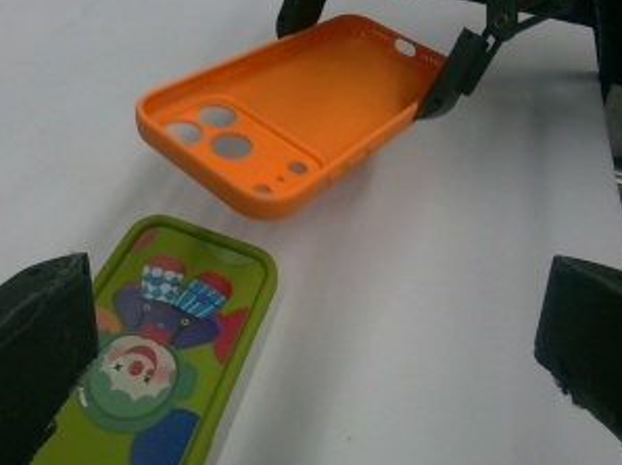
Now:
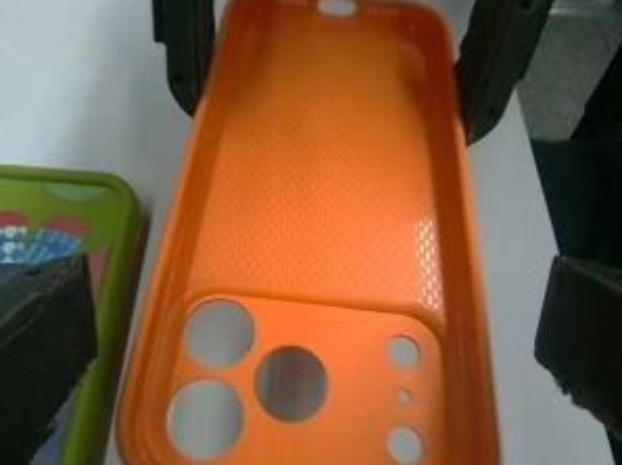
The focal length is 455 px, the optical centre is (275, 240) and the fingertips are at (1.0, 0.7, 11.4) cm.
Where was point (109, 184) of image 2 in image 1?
[258, 257]
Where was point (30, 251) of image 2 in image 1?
[182, 296]
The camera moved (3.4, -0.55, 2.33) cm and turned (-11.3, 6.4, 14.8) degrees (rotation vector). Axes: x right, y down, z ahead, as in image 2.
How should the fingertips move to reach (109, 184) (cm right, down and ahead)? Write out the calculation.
In image 1: (258, 257)
Lens distortion: small
Without the rotation = (258, 257) rotated by (11.3, -6.4, -14.8) degrees = (200, 178)
Parallax in x = 200 - 109 = 91 px
Pixels from centre = 200 - 275 = -75 px
Depth = (focal length · move right - pixels from centre · move ahead) / parallax = (455 · 3.4 - (-75) · 2.33) / 91 = (1547 - (-174.75)) / 91 = 1721.75 / 91 = 18.9 cm
Right of the camera = (x - centre x) · depth / focal length = (109 - 275) · 18.9 / 455 = -6.9 cm
Down from the camera = (y - centre y) · depth / focal length = (184 - 240) · 18.9 / 455 = -2.3 cm
From the fingertips = (right, down, depth) - fingertips = (-6.9, -2.3, 18.9) - (1.0, 0.7, 11.4) = (-7.9, -3.0, 7.5) cm
Between the fingers? no
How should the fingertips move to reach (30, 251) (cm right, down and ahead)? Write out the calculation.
In image 1: (182, 296)
Lens distortion: small
Without the rotation = (182, 296) rotated by (11.3, -6.4, -14.8) degrees = (136, 236)
Parallax in x = 136 - 30 = 106 px
Pixels from centre = 136 - 275 = -139 px
Depth = (focal length · move right - pixels from centre · move ahead) / parallax = (455 · 3.4 - (-139) · 2.33) / 106 = (1547 - (-323.87)) / 106 = 1870.87 / 106 = 17.6 cm
Right of the camera = (x - centre x) · depth / focal length = (30 - 275) · 17.6 / 455 = -9.5 cm
Down from the camera = (y - centre y) · depth / focal length = (251 - 240) · 17.6 / 455 = 0.4 cm
From the fingertips = (right, down, depth) - fingertips = (-9.5, 0.4, 17.6) - (1.0, 0.7, 11.4) = (-10.5, -0.3, 6.2) cm
Between the fingers? no
